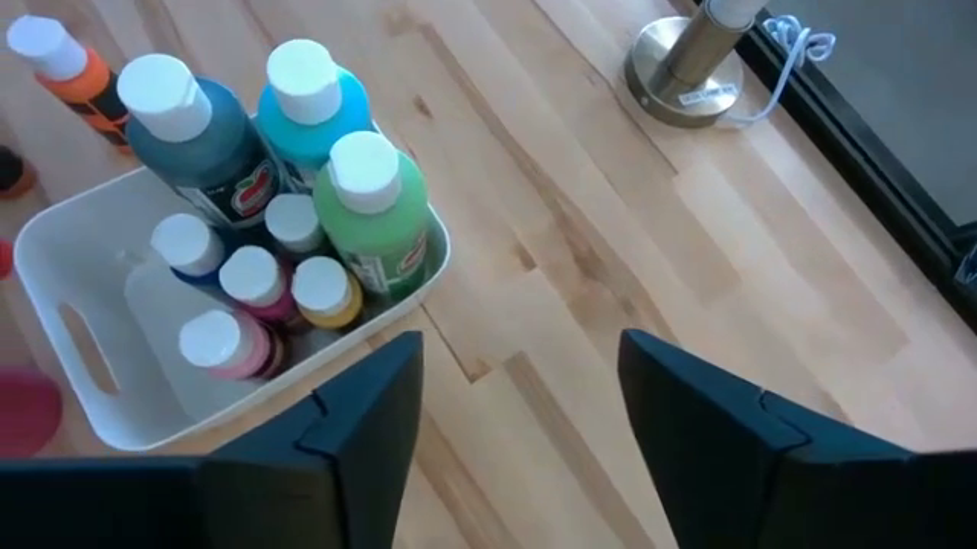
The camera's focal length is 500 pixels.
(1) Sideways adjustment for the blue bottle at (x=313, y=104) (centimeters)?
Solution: 8.2 cm to the left.
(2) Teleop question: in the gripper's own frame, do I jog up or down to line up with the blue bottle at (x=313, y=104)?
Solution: Up.
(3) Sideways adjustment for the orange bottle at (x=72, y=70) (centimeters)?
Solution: 24.4 cm to the left.
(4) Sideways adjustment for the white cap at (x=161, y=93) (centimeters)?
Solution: 13.6 cm to the left.
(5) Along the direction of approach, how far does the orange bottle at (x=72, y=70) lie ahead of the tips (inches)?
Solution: 7.9 in.
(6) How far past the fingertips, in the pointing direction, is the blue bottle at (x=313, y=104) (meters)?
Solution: 0.120 m.
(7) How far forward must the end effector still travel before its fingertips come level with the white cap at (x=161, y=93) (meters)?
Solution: 0.105 m.
